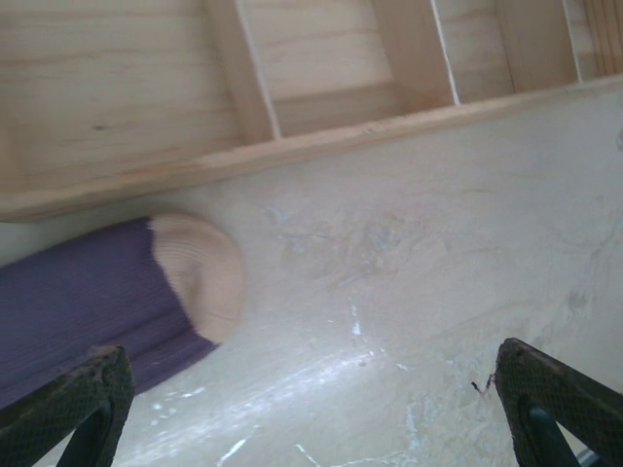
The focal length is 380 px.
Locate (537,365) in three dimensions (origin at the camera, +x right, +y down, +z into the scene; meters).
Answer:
(0.048, 0.028, 0.079)

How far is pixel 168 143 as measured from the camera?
19.8cm

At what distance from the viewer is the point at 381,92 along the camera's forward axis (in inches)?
9.69

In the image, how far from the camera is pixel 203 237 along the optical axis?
7.49 inches

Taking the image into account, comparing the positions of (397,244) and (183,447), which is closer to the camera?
(183,447)

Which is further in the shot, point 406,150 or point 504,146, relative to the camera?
point 504,146

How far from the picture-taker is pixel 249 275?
21.5 cm

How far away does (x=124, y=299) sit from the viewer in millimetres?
180

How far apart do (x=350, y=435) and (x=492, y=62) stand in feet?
0.928

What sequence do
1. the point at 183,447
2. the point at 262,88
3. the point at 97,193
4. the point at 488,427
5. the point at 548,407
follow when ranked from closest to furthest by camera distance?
1. the point at 548,407
2. the point at 97,193
3. the point at 262,88
4. the point at 183,447
5. the point at 488,427

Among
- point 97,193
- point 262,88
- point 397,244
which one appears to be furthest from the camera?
point 397,244

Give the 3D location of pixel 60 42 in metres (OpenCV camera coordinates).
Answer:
(-0.119, -0.091, 0.180)

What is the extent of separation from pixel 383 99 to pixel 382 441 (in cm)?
22.2

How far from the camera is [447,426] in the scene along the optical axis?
264 millimetres

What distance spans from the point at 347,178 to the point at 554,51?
195 millimetres

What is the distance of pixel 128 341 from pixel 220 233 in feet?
0.222

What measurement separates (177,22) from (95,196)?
4.31 inches

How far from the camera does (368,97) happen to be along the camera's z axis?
0.796 feet

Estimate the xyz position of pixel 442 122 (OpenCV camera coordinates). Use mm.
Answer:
(78, -63, 218)

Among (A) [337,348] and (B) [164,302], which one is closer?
(B) [164,302]

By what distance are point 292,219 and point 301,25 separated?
0.117 metres

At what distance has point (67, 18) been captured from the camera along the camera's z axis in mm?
181

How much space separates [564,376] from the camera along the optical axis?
7.2 cm
